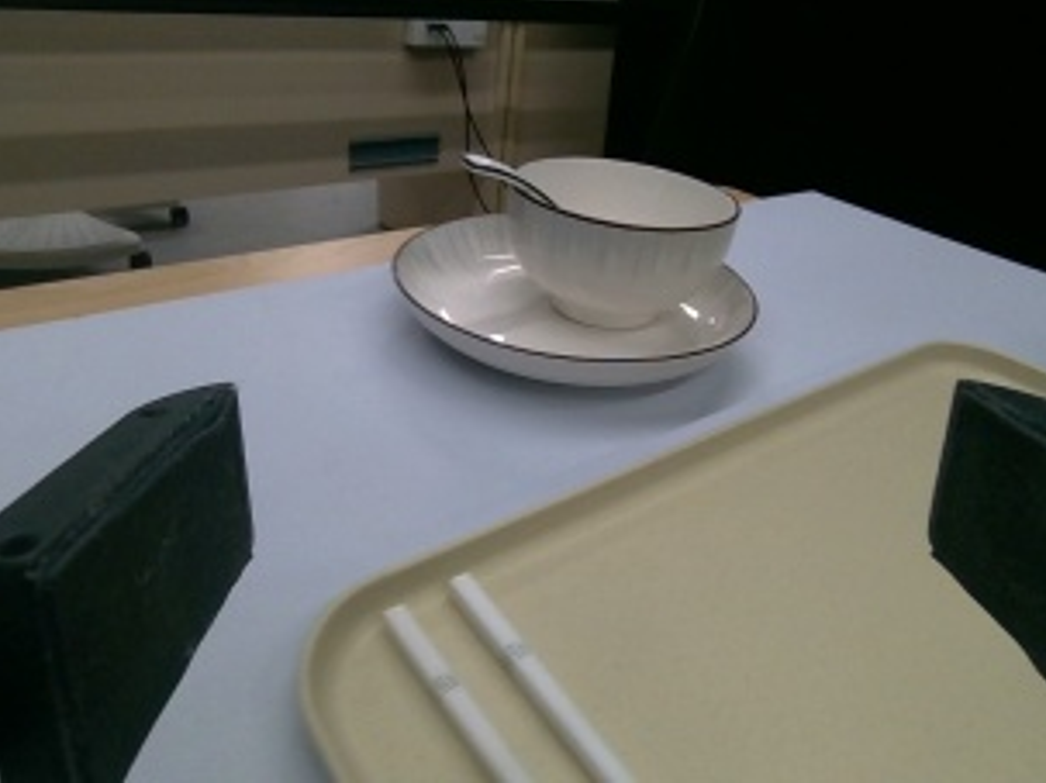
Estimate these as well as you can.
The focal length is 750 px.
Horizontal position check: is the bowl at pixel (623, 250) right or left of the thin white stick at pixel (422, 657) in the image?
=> right
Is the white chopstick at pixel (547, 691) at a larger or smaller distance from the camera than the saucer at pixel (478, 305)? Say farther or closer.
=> closer
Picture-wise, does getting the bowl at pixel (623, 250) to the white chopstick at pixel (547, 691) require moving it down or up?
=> down
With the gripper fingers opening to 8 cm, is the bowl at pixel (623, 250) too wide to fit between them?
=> yes
